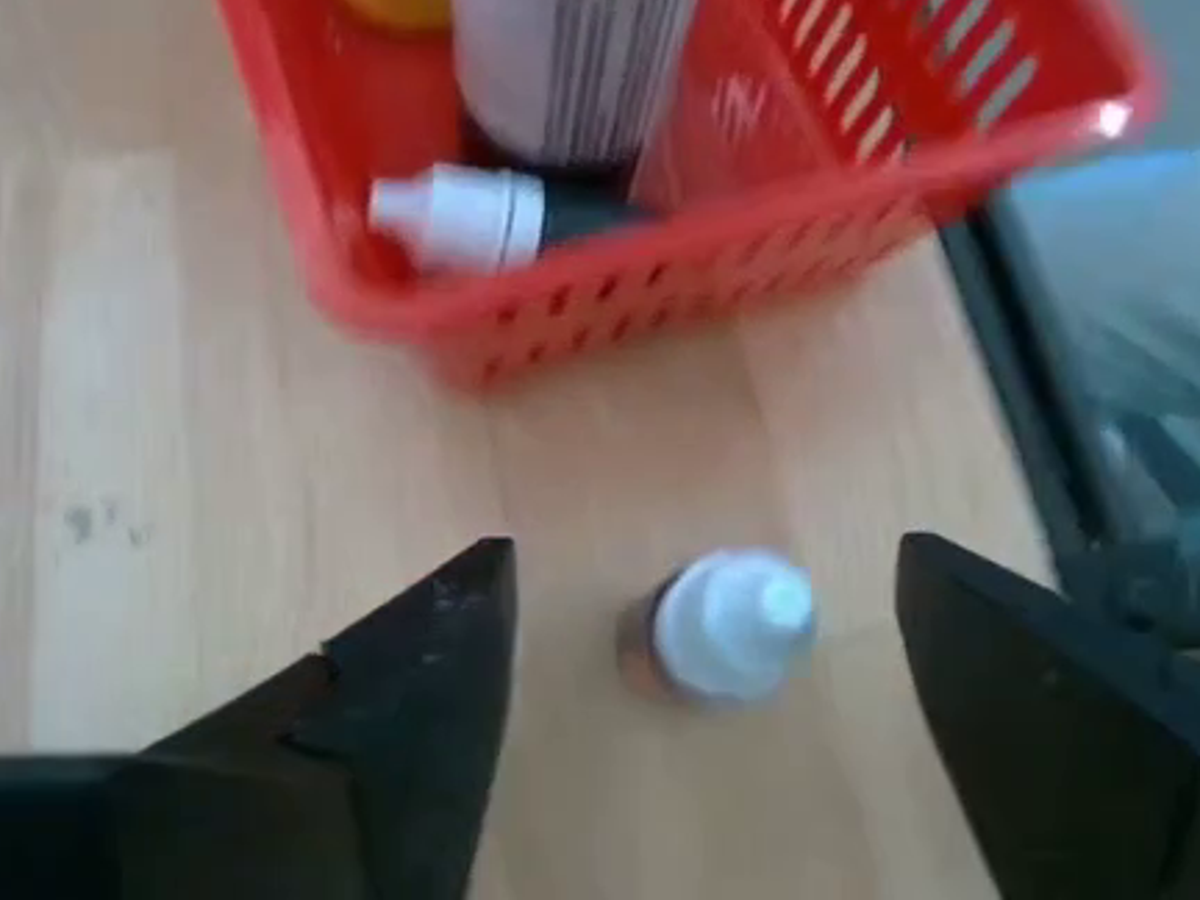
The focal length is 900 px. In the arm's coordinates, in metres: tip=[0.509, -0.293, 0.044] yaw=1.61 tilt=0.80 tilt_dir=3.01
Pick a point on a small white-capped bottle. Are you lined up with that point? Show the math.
Small white-capped bottle: at (723, 629)
Where the gripper would land if lowered straight down: (702, 566)
Offset right in the picture ≈ 0.001 m
Offset up in the picture ≈ -0.009 m
Picture right, in the arm's axes = (cos(yaw), sin(yaw)) = (cos(1.61), sin(1.61)) = (-0.039, 0.999)
Picture up, in the arm's axes = (-sin(yaw), cos(yaw)) = (-0.999, -0.039)
Move = offset right × picture right + offset up × picture up = 0.001 × (-0.039, 0.999) + (-0.009) × (-0.999, -0.039) = (0.009, 0.001) m
Target = tip + move = (0.509, -0.293) + (0.009, 0.001) = (0.518, -0.292) m
Length of the move = √(0.009² + 0.001²) = 0.009 m
Lined up (within 0.02 m)? 0.009 < 0.02, so yes
